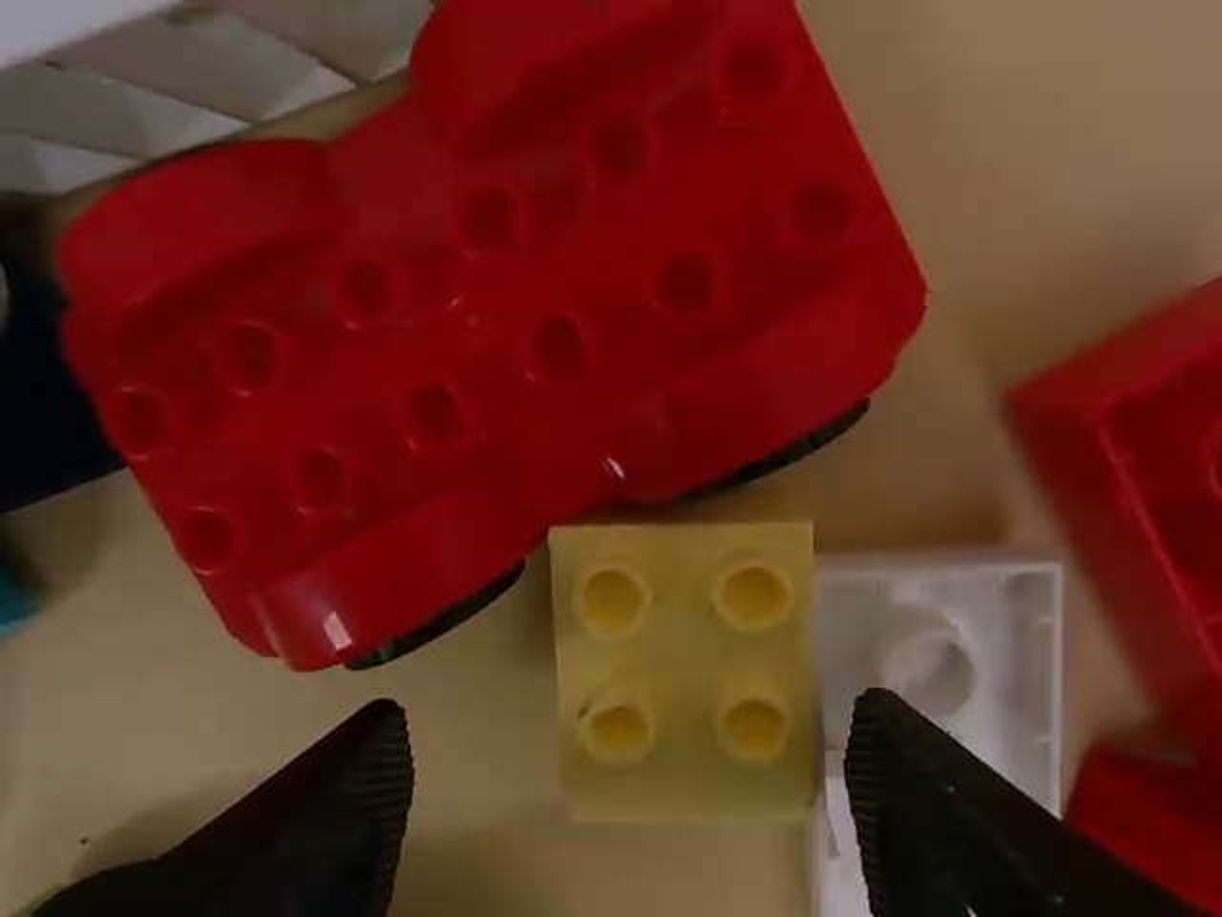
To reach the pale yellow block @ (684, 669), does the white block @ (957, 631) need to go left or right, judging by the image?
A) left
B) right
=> A
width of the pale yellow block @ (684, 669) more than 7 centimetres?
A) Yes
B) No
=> B
